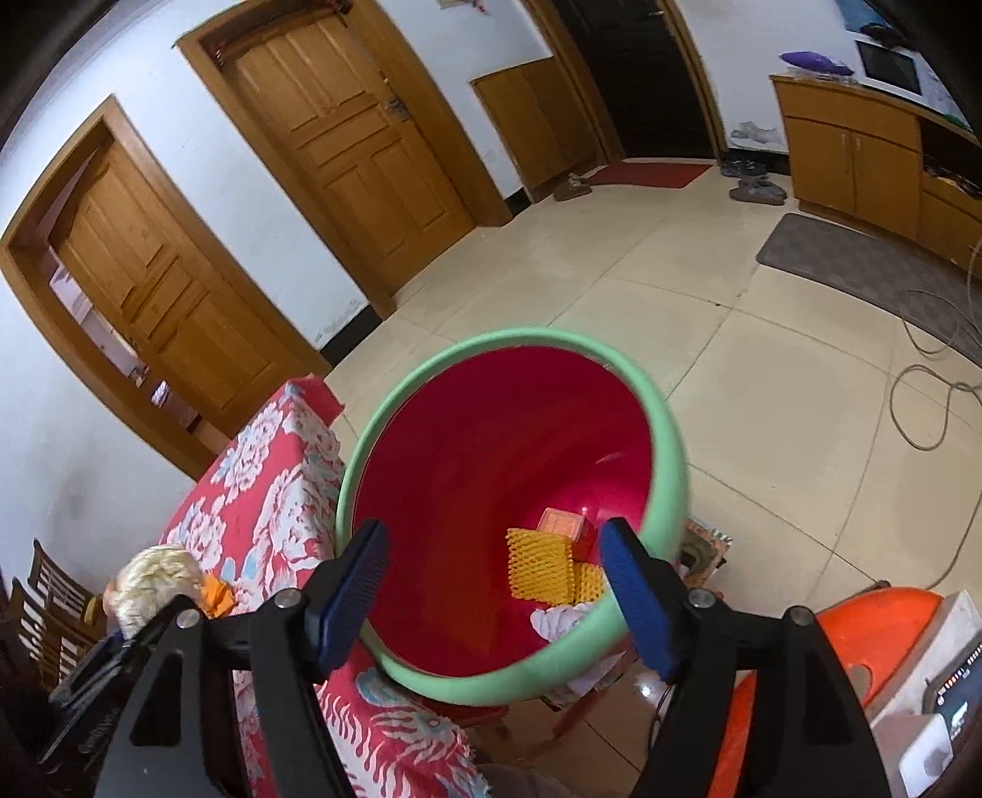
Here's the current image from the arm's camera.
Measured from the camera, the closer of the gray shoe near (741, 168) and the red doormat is the gray shoe.
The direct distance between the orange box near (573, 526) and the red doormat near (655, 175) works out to 2.16 metres.
